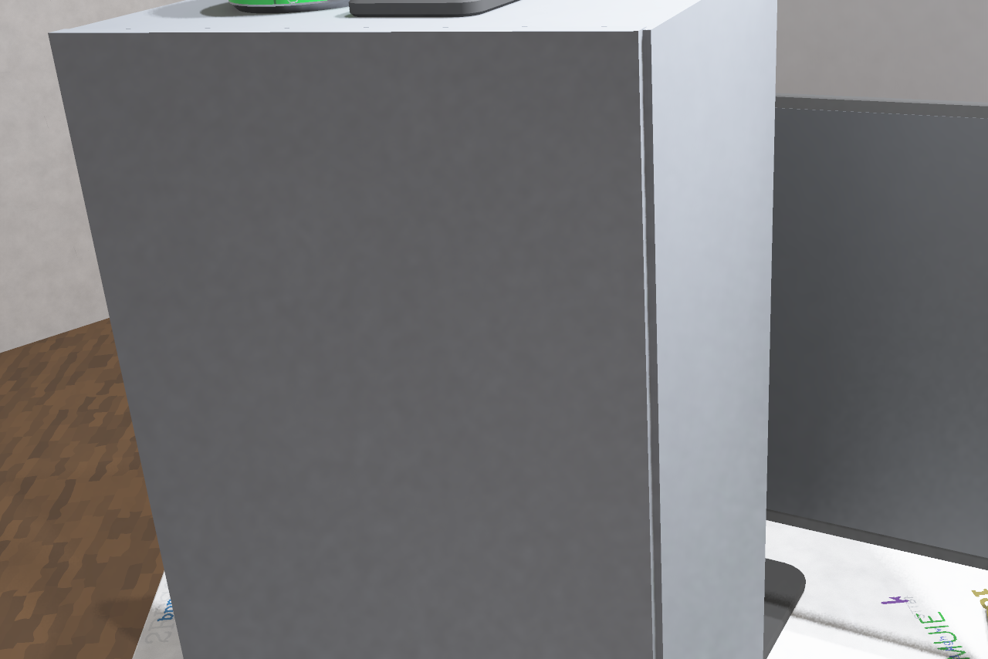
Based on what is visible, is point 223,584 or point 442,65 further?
point 223,584

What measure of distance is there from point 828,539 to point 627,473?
2.161ft

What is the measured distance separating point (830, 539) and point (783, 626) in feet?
0.495

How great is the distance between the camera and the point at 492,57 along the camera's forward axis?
0.490 metres

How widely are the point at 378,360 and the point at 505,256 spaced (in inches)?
3.70

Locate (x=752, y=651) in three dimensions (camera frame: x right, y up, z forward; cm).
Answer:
(18.1, -22.6, 82.4)

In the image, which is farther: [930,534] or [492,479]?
[930,534]

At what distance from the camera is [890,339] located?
0.860 meters

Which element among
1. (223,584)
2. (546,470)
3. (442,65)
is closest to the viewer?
(442,65)

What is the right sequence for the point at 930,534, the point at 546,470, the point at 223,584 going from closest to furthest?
1. the point at 546,470
2. the point at 223,584
3. the point at 930,534

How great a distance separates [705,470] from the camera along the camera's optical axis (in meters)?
0.629

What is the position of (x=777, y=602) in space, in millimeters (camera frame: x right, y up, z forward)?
(249, -240, 1033)

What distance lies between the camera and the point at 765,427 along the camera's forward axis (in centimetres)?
78.2

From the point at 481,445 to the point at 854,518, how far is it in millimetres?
472

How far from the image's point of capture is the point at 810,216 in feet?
2.808

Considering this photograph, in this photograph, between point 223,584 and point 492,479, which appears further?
point 223,584

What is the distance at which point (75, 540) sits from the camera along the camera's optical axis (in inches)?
96.46

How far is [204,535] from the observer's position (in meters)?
0.679

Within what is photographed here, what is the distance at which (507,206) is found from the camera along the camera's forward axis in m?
0.515

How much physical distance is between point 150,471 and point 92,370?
2739 millimetres

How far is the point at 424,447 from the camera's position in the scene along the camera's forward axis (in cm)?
58.7

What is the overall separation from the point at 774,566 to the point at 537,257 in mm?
660

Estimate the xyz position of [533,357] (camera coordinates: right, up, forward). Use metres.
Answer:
(0.018, -0.013, 0.540)
